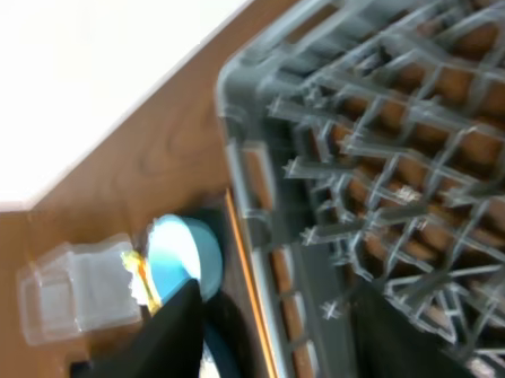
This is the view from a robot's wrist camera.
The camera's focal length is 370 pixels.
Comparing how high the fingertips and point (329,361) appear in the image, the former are higher.
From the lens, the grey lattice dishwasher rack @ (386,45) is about 31.1 cm away.
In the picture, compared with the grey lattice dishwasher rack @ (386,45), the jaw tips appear lower.
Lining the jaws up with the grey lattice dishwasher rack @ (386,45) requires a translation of 9.9 cm to the right and 4.1 cm up.
